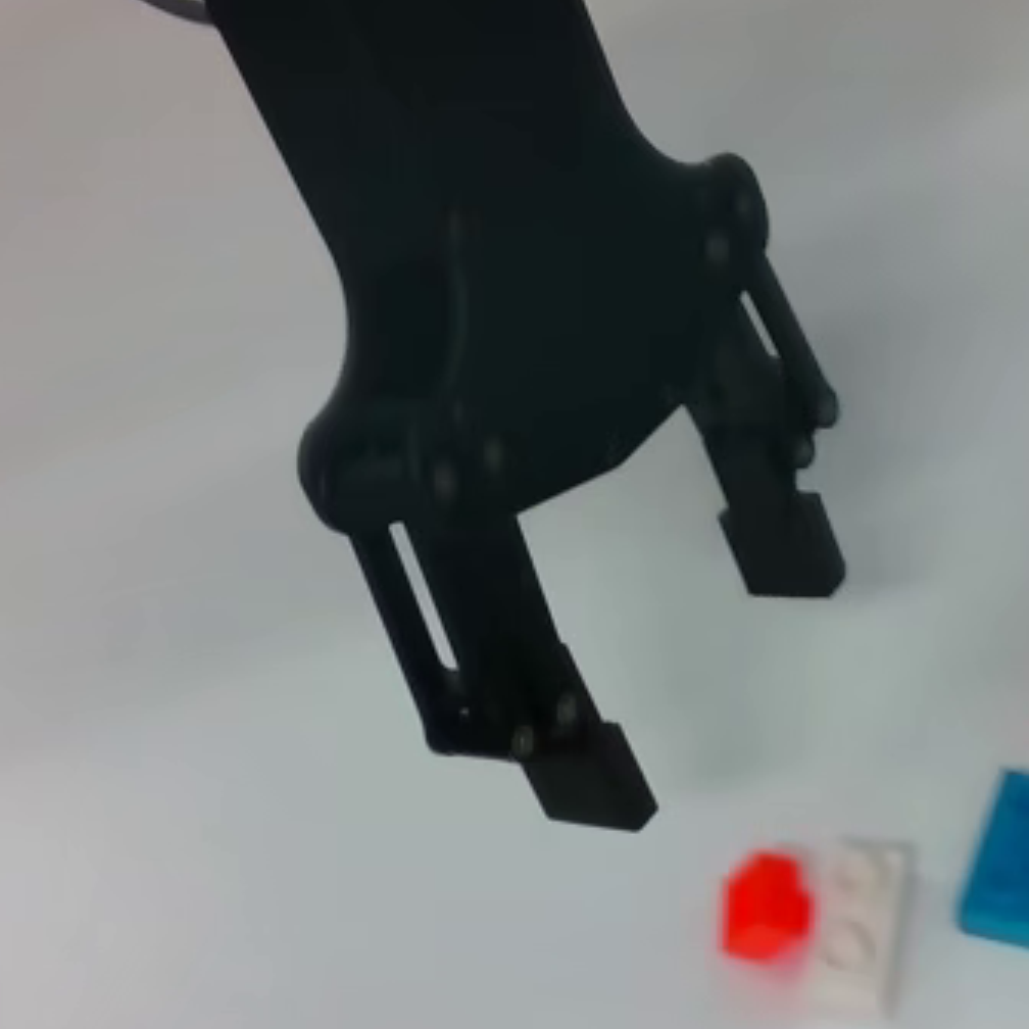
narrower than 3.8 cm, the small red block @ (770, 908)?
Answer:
yes
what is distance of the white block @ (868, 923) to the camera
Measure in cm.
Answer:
34.3 cm
